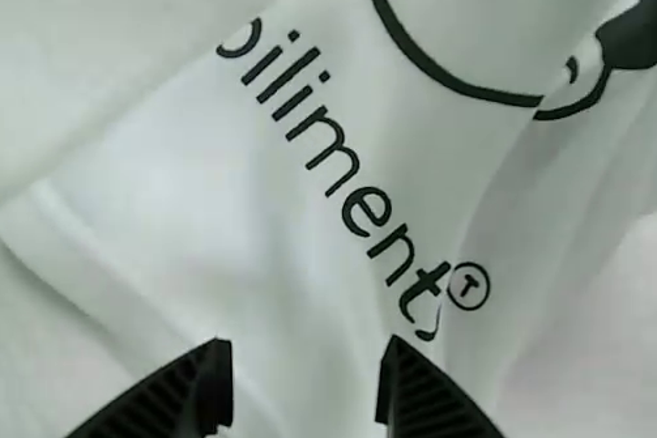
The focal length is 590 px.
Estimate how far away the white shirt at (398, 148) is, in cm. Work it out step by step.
True span ~ 11.1 cm
Endpoints: (264, 10), (547, 302)
Apparent span = sqrt((547 - 264)**2 + (302 - 10)**2) = 407 px
Depth = focal length * true span / apparent span = 590 * 11.1 / 407 = 16.1 cm
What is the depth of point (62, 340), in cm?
17.7
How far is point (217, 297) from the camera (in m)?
0.171
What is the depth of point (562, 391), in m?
0.177
